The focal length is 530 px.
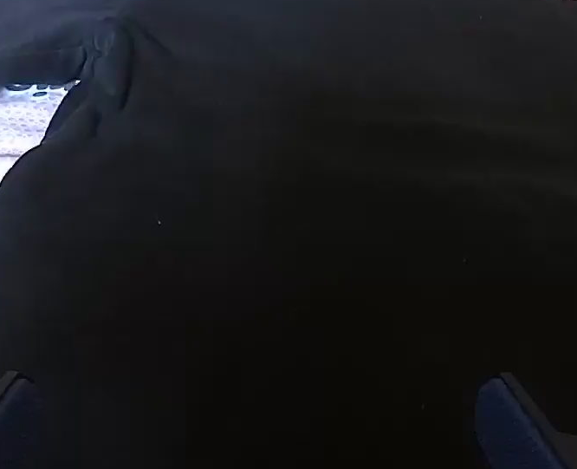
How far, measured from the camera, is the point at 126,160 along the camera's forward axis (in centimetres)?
22.0

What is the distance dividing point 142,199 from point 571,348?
0.596 ft

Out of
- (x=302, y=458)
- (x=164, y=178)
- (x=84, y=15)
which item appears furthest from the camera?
(x=84, y=15)

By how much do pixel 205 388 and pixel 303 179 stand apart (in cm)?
10.1

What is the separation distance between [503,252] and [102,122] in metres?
0.189

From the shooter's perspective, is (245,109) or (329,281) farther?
(245,109)

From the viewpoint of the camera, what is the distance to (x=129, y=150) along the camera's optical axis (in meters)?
0.225

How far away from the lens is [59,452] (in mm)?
143

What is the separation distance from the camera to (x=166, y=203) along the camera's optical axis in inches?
8.17

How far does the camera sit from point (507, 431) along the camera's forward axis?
0.321 feet

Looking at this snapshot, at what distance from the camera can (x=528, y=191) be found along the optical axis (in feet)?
0.785

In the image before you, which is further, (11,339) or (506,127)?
(506,127)

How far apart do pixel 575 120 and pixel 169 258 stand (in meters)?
0.243

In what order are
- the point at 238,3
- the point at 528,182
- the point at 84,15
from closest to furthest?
the point at 528,182, the point at 84,15, the point at 238,3

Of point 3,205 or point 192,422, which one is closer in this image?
point 192,422

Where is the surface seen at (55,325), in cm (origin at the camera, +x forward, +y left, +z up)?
(16.5, 7.8, -3.1)

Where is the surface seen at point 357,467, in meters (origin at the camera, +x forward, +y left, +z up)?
(0.155, -0.022, -0.073)

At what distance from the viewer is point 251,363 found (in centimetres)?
17.2

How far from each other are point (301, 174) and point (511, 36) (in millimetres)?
209

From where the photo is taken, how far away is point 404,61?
29.1 centimetres

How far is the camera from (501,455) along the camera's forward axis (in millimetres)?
99

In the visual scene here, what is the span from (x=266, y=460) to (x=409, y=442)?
0.154 feet

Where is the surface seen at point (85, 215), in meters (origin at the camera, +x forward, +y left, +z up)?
(0.194, 0.077, 0.007)
